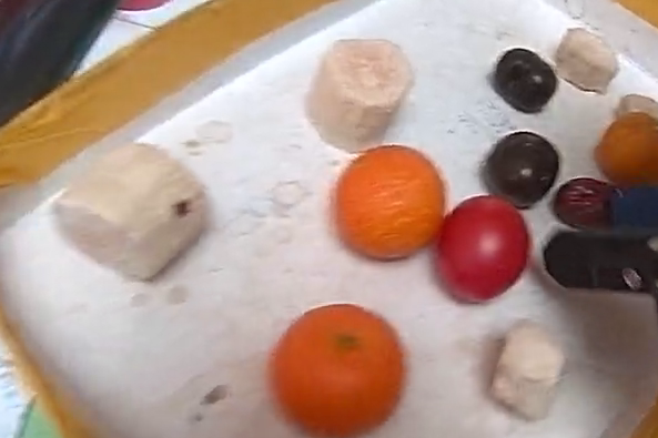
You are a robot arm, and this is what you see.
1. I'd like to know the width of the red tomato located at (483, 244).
28 mm.
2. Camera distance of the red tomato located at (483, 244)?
197 mm.
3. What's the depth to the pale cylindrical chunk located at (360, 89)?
209 mm.
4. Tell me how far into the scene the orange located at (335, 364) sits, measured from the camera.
165 mm.
